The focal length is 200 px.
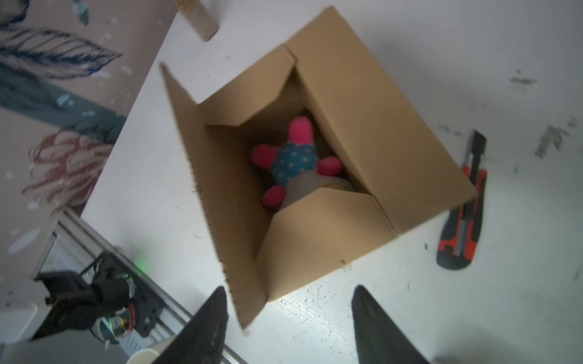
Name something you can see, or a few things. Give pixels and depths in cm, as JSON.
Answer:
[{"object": "red-black box cutter", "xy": [463, 217], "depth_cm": 28.3}]

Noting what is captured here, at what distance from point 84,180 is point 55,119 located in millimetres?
164

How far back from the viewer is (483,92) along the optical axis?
0.316 meters

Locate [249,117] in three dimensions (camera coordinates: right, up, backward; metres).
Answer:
(-0.046, 0.064, -0.228)

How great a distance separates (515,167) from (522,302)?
0.167m

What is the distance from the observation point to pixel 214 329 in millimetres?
77

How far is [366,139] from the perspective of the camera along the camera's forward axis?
19.1 centimetres

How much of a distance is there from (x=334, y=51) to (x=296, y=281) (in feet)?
0.729

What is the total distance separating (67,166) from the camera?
1.748 feet

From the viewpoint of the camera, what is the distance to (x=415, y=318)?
0.954ft

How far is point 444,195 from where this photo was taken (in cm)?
16.5

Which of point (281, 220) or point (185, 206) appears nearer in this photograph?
point (281, 220)

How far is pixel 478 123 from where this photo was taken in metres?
0.311

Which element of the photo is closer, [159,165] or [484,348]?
[484,348]

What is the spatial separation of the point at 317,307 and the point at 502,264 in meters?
0.262

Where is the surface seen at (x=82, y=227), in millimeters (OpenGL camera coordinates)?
(-530, -115, -519)

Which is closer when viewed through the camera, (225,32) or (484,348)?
(484,348)

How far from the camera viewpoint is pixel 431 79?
0.342 meters
